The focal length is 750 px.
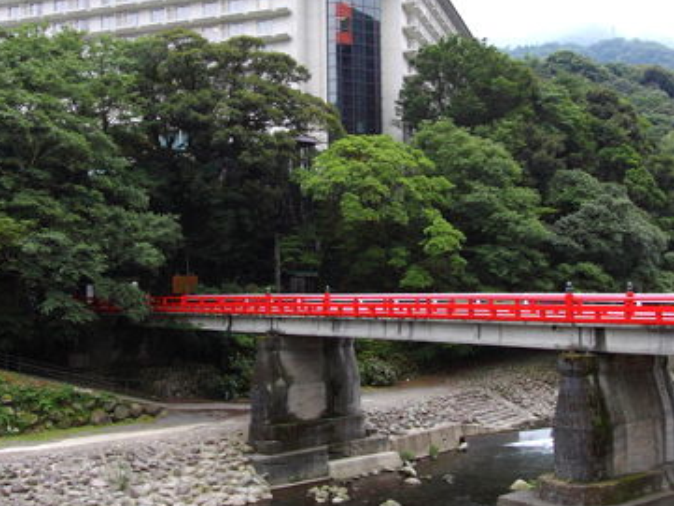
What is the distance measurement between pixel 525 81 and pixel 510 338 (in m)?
44.2

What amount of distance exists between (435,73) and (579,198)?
57.6 feet

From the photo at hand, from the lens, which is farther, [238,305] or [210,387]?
[210,387]

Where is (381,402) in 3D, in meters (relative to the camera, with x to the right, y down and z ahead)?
(2.30, 7.49, 37.81)

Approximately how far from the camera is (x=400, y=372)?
45.2 m

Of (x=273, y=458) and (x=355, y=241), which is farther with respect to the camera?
(x=355, y=241)

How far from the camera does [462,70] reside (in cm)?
6232

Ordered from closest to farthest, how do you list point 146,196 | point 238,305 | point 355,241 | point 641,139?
1. point 238,305
2. point 146,196
3. point 355,241
4. point 641,139

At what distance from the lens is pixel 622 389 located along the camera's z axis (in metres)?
19.7

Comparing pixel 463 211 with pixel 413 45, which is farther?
pixel 413 45

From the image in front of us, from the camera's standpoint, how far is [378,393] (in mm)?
40924

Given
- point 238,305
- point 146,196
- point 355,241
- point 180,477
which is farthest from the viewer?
point 355,241

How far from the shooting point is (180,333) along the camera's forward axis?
4229cm

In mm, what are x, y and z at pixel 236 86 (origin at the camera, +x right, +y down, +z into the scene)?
(-6185, -10358, 47469)

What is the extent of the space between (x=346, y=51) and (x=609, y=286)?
28.6 m

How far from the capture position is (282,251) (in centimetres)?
4856

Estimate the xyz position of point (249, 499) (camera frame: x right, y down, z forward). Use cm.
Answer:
(-297, 849, 2642)

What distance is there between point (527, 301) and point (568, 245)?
29.1 m

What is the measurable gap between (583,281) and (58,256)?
1279 inches

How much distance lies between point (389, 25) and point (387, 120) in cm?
875

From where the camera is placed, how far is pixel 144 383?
40505 millimetres

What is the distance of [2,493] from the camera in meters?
24.3

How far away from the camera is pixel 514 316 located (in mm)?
22030
